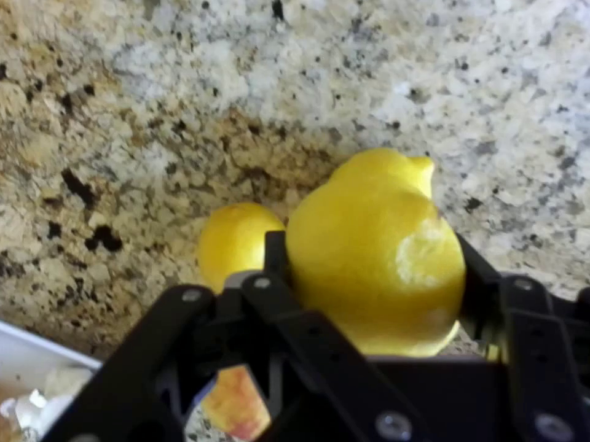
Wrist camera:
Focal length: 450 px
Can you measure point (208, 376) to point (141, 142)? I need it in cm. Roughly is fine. Approximately 21 cm.
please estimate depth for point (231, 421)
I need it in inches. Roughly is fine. Around 11 in.
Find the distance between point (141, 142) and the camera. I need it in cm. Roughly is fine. It's roughly 29 cm from the lens.
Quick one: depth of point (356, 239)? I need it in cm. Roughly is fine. I'd estimate 14 cm.
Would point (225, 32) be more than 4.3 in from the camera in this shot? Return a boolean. True
